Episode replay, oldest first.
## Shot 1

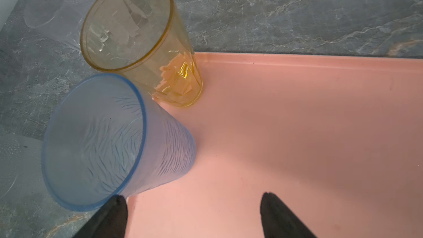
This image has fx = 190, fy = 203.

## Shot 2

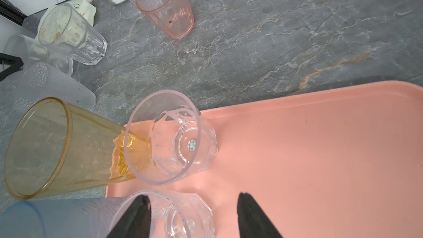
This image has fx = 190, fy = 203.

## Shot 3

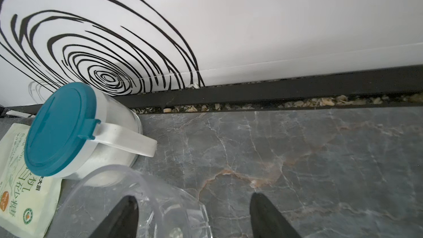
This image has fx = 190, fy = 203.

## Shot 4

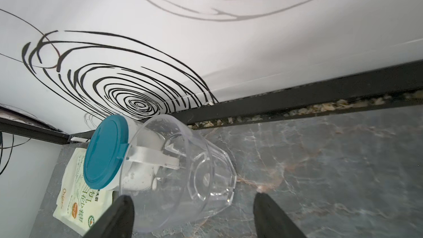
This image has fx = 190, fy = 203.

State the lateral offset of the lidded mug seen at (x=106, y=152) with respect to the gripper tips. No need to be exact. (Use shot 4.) 0.10 metres to the left, approximately.
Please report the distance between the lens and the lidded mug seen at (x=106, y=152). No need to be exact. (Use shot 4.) The lidded mug seen at (x=106, y=152) sits about 0.22 metres away.
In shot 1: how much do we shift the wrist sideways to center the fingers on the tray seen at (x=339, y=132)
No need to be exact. For the tray seen at (x=339, y=132): 0.16 metres to the right.
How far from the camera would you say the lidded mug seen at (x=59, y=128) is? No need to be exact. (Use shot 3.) 0.17 metres from the camera.
